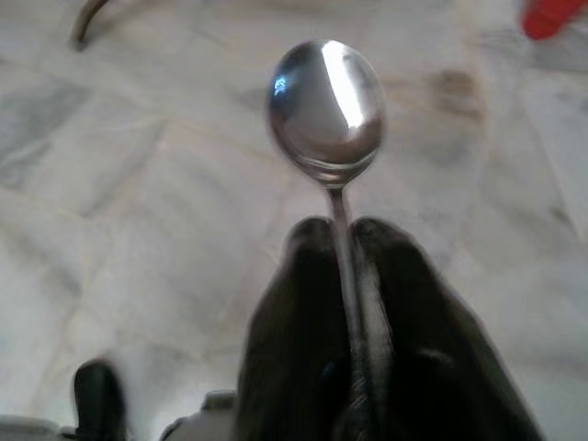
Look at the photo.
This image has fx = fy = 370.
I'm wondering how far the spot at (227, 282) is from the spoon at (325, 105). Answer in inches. 23 in
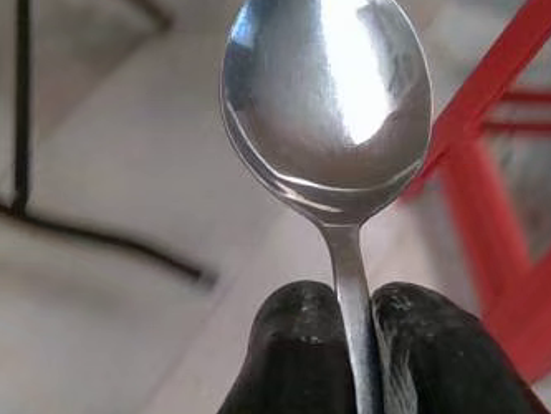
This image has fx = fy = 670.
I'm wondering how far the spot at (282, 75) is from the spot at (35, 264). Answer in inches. 29 in
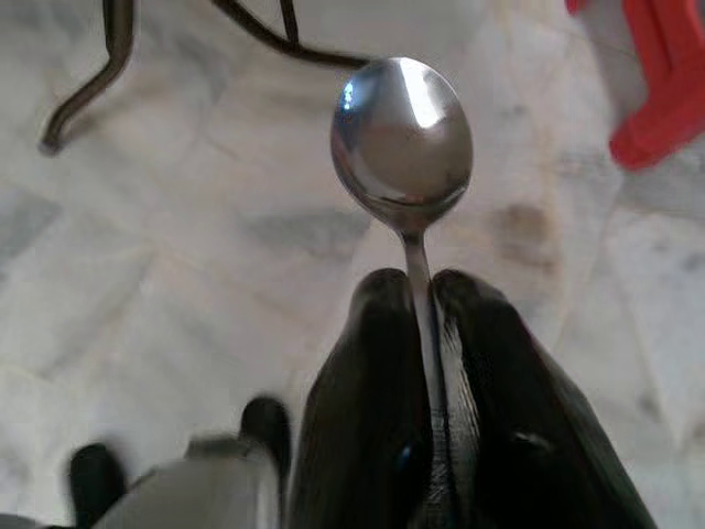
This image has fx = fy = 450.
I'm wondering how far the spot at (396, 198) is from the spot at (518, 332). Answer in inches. 2 in
